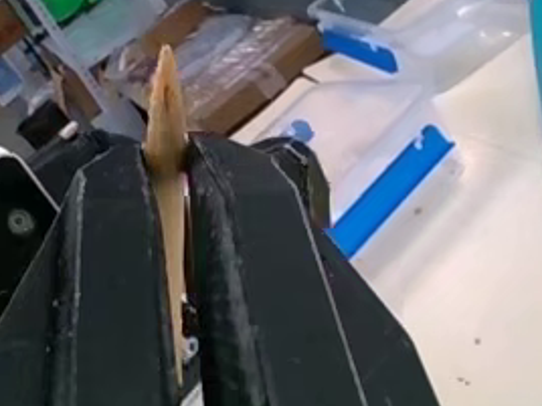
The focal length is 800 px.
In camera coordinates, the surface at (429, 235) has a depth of 53.4 cm.
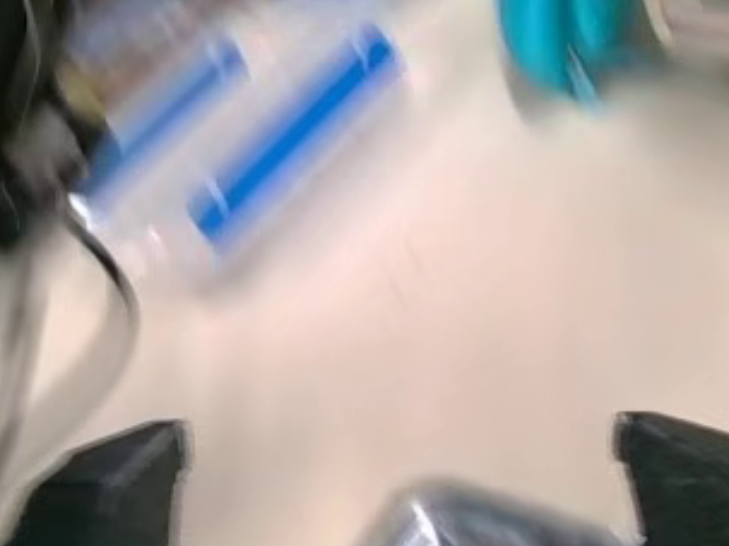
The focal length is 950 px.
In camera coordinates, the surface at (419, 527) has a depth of 33.1 cm.
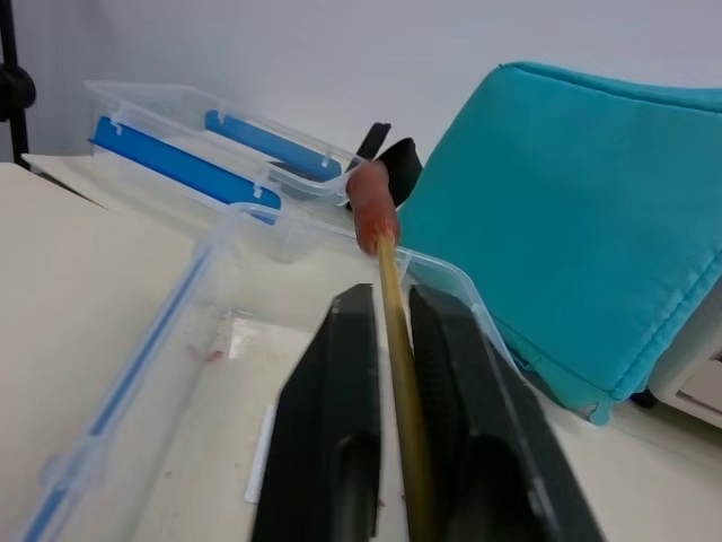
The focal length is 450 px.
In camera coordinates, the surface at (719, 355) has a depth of 27.1 cm.
